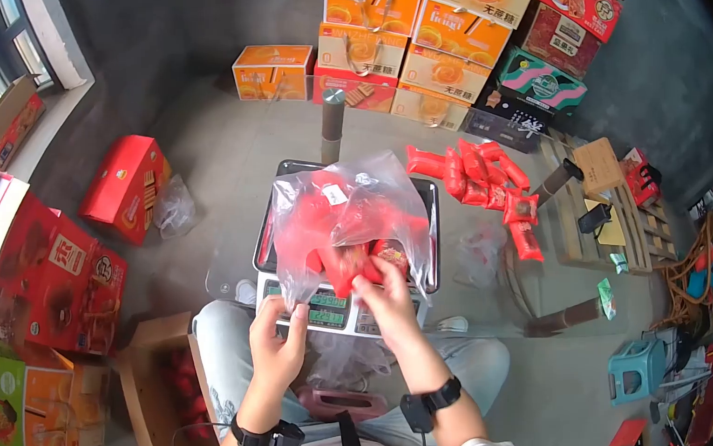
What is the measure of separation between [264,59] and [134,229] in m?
1.049

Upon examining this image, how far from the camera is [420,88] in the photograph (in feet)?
4.268

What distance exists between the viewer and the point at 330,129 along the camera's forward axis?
97.4 cm

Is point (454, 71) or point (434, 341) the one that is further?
point (454, 71)

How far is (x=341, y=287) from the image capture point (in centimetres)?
39.9

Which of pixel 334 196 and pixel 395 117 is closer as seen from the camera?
pixel 334 196

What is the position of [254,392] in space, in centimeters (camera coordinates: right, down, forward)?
(-12.1, 20.8, 29.1)

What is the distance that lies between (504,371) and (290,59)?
1.556 m

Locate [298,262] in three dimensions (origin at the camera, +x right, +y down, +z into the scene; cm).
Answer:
(-7.2, 4.9, 35.0)

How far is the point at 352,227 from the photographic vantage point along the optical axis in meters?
0.409

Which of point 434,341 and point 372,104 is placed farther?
point 372,104

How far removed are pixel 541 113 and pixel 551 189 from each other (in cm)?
50.2

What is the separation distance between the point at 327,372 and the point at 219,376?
0.466 m

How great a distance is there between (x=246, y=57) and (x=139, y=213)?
0.989 meters

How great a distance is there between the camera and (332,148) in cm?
111.8

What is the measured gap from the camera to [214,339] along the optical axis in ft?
1.537

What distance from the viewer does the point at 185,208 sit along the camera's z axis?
40.49 inches

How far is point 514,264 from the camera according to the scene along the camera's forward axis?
3.899ft

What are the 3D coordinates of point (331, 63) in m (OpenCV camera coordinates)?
(-0.105, -0.780, 1.244)

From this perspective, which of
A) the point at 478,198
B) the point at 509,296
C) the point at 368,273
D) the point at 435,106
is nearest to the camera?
the point at 368,273

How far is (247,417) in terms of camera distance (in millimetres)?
289

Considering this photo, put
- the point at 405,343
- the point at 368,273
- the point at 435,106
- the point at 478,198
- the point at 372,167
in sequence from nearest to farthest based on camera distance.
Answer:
the point at 405,343 → the point at 368,273 → the point at 372,167 → the point at 478,198 → the point at 435,106

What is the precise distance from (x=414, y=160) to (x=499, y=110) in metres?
0.995
